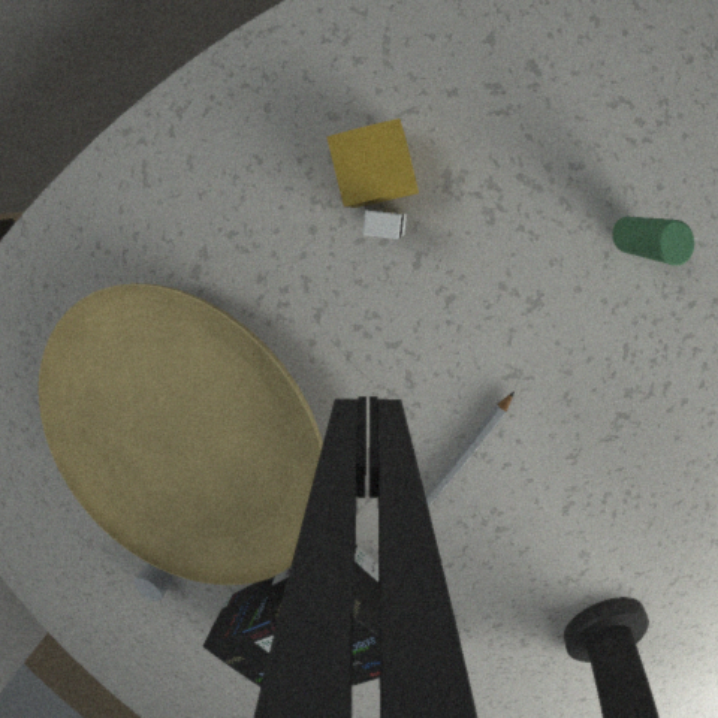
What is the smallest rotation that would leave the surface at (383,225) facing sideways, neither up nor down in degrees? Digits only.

90

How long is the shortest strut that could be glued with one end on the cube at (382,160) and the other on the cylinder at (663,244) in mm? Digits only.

127

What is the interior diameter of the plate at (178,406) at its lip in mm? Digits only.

265

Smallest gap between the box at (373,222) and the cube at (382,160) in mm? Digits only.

5

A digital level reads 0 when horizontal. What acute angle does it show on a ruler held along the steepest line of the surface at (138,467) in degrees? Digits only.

0

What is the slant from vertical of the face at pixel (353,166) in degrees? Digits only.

90

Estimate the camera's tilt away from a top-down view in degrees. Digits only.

21

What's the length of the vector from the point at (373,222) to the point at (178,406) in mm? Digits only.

213

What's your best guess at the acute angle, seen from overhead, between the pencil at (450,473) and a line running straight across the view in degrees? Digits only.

60

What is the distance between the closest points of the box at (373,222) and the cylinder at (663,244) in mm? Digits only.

134

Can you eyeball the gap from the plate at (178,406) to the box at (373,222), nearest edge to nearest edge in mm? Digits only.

93

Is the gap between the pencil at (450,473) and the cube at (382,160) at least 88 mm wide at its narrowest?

yes

